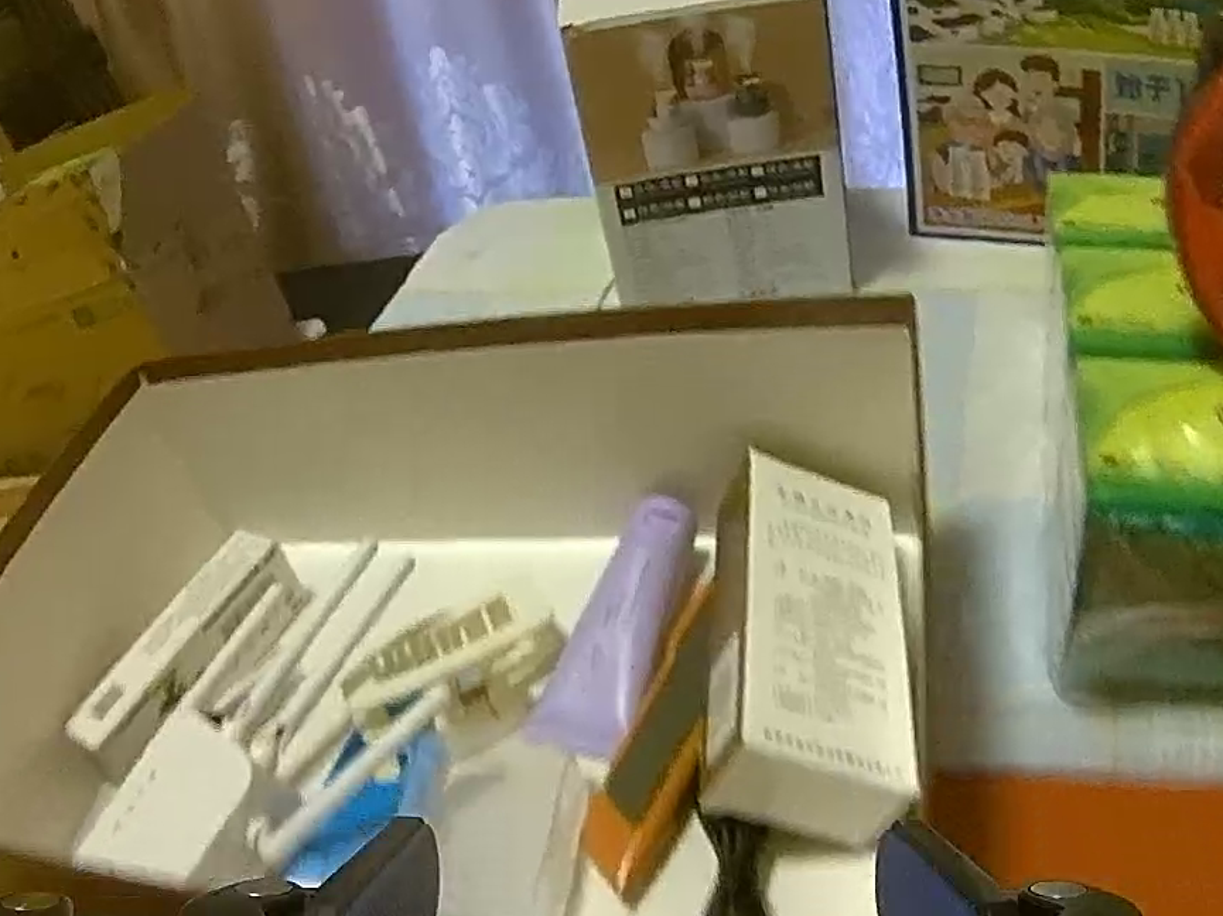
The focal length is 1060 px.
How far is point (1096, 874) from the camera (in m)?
0.317
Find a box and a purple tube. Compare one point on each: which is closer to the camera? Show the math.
Box: at (703, 64), depth ≈ 47.9 cm
Purple tube: at (586, 708), depth ≈ 39.0 cm
Depths: 39.0 < 47.9
Closer to the camera: purple tube
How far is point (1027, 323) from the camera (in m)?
0.537
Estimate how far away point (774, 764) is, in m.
0.301
